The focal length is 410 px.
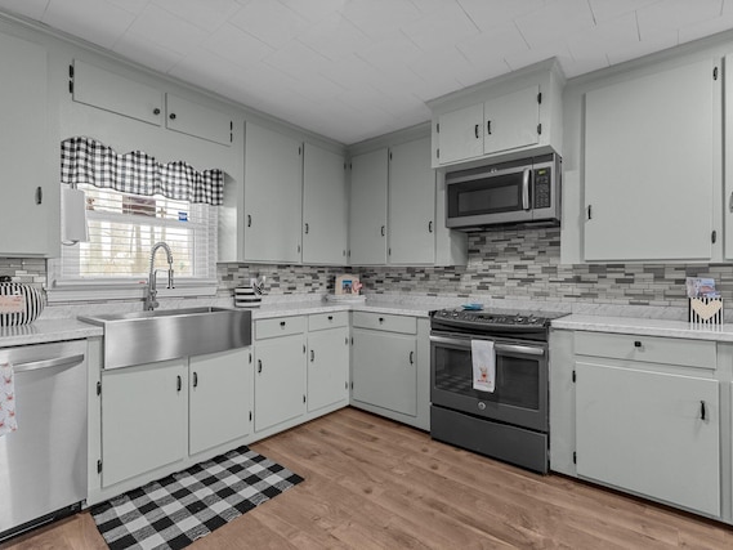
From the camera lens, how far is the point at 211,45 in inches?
89.4

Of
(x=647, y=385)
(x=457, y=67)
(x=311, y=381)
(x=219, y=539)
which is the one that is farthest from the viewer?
(x=311, y=381)

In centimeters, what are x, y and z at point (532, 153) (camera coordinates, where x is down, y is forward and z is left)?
(-80, 274, -109)

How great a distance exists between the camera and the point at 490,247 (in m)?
3.41

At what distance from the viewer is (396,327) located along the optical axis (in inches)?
126

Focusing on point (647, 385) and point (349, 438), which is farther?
point (349, 438)

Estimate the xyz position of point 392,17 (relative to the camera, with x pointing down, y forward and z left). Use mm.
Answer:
(-1293, 2067, -127)

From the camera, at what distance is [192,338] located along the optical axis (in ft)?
7.69

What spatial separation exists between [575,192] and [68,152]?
3109mm

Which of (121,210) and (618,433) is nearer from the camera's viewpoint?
(618,433)

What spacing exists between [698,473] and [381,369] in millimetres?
1958

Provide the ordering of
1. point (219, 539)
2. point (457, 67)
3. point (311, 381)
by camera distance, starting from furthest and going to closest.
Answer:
point (311, 381) → point (457, 67) → point (219, 539)

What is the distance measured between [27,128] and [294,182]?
185 cm

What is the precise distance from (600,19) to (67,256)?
10.6ft

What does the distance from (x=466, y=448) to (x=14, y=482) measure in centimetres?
245

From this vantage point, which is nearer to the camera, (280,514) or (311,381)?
(280,514)

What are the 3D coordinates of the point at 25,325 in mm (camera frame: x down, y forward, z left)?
(259, 2051, 1761)

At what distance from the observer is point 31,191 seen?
2045 mm

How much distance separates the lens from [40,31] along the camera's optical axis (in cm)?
207

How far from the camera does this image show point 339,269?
4328 mm

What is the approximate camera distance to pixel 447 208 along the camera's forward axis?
3193 millimetres

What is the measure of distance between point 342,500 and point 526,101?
2603 mm

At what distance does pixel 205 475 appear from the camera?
7.68ft
